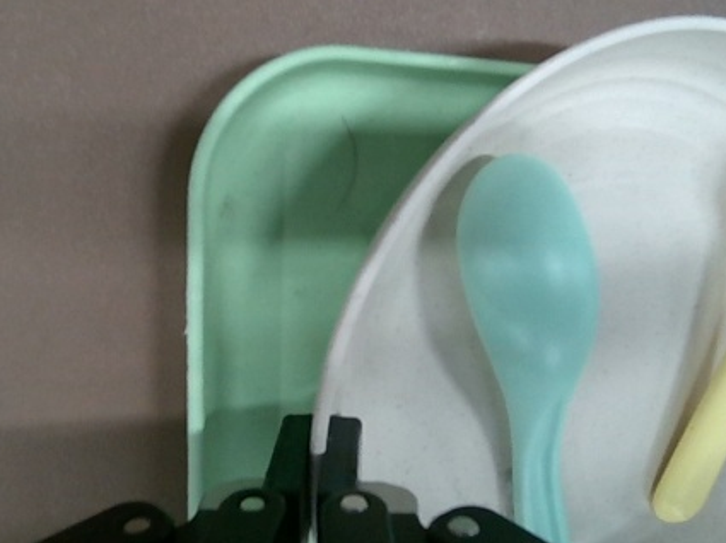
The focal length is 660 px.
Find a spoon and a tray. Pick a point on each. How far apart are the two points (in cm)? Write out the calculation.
Spoon: pixel (528, 267), depth ≈ 16.2 cm
Tray: pixel (315, 144), depth ≈ 15.7 cm
Difference across the image ≈ 5.9 cm
Depth difference = 16.2 - 15.7 = 0.5 cm
Total distance = √(difference across the image² + depth difference²) = √(5.9² + 0.5²) = 5.9 cm
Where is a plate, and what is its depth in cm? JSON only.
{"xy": [687, 130], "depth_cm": 18.7}
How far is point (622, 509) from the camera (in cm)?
20.9
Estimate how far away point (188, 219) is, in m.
0.14
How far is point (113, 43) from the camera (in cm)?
13.9
